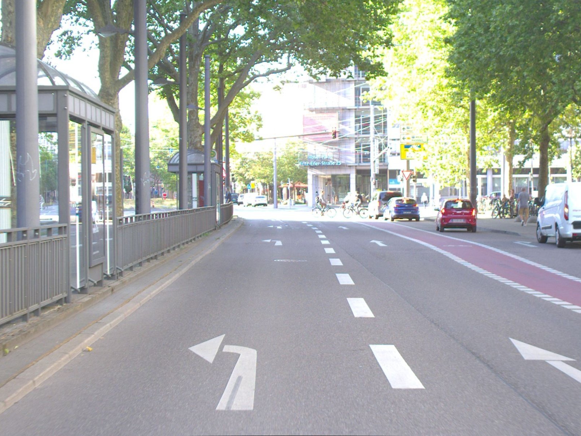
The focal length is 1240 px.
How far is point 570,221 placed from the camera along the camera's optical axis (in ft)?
123

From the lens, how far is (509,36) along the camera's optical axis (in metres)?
46.7

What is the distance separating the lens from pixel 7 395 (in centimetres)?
927

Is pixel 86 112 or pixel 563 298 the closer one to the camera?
pixel 86 112

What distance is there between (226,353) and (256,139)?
64.0 metres

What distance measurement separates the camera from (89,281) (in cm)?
1585

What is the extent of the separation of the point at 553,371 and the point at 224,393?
3263mm

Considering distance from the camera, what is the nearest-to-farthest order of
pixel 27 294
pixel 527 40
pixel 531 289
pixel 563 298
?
pixel 27 294
pixel 563 298
pixel 531 289
pixel 527 40

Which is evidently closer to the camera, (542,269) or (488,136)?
(542,269)

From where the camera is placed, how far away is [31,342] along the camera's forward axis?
11.5 m

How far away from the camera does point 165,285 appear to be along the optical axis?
20.5 meters

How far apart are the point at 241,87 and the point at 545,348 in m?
54.1

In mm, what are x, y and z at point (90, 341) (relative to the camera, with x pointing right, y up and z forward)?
(-2035, -1244, 12652)

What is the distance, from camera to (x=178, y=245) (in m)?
28.0

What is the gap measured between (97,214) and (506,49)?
3231cm

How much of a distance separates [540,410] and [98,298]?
831 cm

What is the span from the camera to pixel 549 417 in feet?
29.4

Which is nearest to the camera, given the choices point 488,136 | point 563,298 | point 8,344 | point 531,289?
point 8,344

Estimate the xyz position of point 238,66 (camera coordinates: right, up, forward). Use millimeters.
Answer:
(-2708, 7863, 64856)

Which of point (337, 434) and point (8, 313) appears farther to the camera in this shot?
point (8, 313)

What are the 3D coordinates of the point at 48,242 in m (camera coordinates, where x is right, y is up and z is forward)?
(-2.58, -0.26, 13.27)

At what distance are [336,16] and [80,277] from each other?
2057 centimetres

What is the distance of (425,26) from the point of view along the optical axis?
2899 inches
